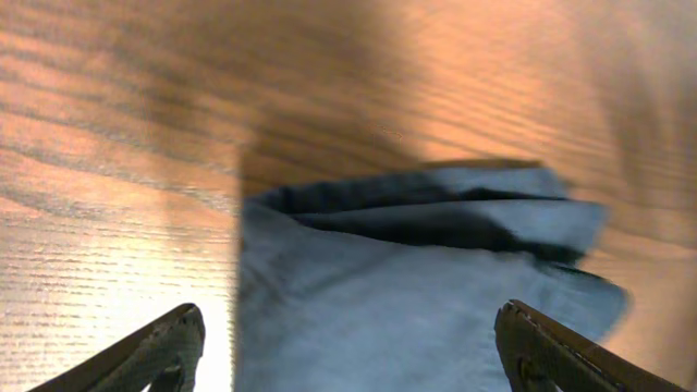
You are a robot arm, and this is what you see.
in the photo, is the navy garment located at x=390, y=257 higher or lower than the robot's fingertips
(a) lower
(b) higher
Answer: b
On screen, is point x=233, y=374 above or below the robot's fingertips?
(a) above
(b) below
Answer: b
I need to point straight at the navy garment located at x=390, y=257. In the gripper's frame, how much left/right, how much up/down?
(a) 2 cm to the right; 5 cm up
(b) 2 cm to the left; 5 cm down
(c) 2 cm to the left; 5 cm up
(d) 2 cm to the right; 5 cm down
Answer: d
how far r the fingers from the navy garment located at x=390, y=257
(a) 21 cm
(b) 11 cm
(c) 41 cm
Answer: b
